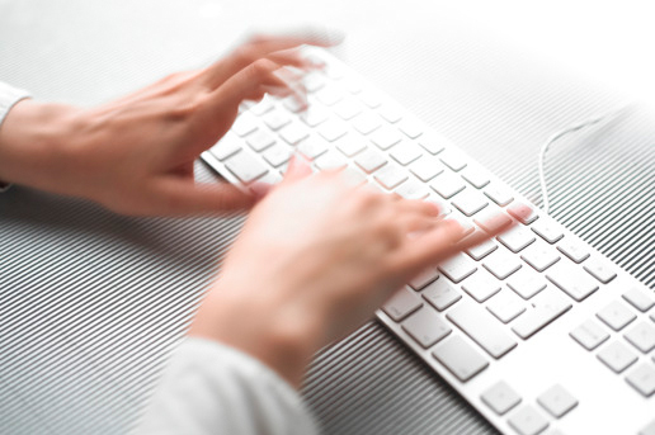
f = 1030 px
The keycap at pixel 481,327 closer than the surface at 653,124? Answer yes or no. Yes
Looking at this photo, what's the depth of the surface at 503,239? About 60.1 centimeters
Give me the depth of the surface at 364,305. About 55.5 centimeters
what depth is the surface at 436,303 at About 57.6 centimeters
